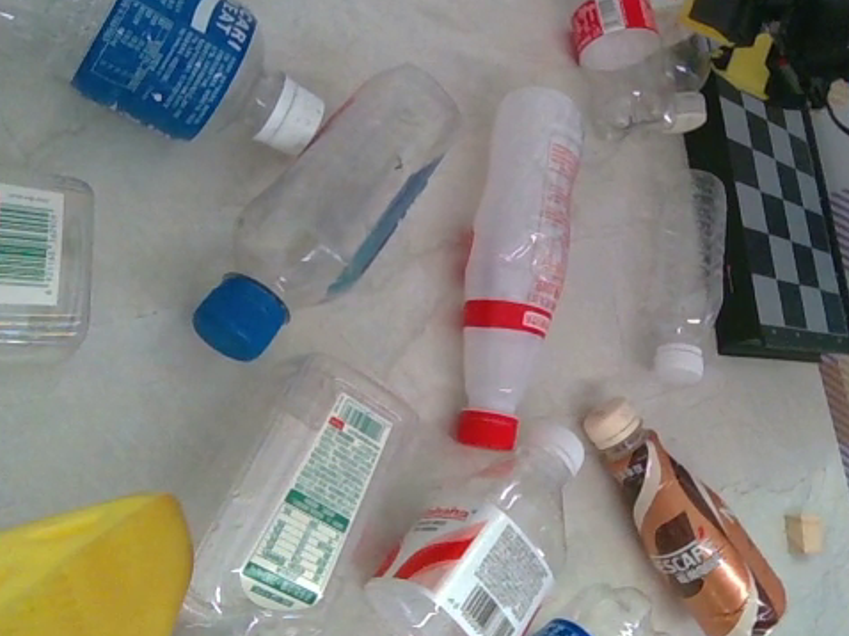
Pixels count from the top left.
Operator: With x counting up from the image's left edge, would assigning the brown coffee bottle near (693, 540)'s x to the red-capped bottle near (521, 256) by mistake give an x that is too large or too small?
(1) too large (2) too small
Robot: 1
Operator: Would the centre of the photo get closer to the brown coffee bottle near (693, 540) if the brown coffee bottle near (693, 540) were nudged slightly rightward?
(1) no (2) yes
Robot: 1
